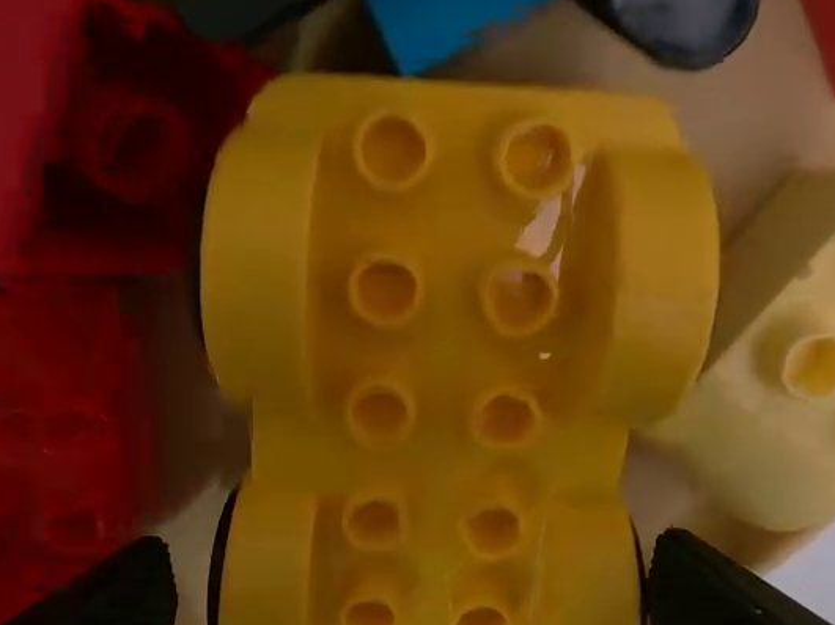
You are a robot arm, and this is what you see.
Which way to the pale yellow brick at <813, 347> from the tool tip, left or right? right
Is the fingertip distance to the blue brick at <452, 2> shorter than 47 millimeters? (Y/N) N
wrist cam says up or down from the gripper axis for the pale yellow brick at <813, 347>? up
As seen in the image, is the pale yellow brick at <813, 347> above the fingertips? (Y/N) Y
